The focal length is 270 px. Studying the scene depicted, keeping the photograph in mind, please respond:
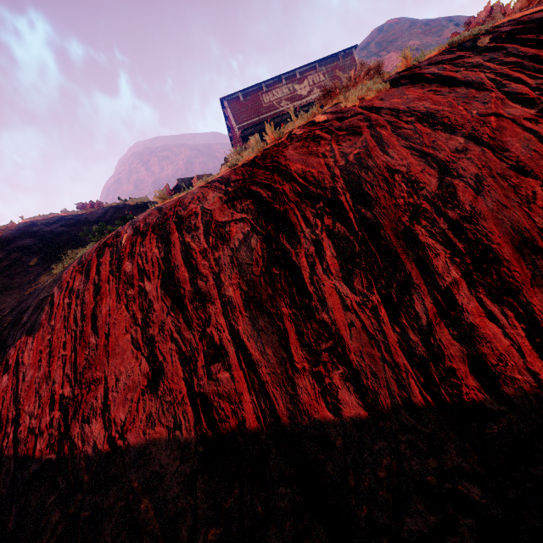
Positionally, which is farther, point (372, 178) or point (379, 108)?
point (379, 108)

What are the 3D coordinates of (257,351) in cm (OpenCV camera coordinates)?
(-15, 84, 285)

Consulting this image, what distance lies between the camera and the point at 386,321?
2643mm

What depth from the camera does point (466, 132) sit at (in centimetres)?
294

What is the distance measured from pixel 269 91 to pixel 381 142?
19767mm

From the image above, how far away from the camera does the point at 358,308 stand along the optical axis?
2717 mm

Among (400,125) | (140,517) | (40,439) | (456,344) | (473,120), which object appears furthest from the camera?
(40,439)

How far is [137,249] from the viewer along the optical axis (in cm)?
382

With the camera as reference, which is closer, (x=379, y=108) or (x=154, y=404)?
(x=154, y=404)

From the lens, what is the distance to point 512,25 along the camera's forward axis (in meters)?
4.12

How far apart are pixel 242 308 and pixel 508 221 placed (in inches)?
107

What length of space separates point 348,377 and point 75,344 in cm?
377

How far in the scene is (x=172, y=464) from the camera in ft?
9.02

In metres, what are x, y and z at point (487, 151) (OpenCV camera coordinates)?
(2.21, -1.23, 2.78)

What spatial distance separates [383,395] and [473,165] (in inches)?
96.0

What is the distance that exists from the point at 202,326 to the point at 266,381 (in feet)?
3.17

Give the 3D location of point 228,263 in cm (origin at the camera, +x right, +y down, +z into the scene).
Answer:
(-49, -9, 312)

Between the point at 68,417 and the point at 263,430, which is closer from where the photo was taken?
the point at 263,430

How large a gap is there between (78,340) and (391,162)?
4721mm

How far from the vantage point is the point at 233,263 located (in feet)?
10.2

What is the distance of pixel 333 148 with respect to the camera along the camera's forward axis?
3.49 metres

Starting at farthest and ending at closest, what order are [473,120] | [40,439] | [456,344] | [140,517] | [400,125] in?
[40,439] → [400,125] → [473,120] → [140,517] → [456,344]

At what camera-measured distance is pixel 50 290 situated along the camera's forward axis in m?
5.11
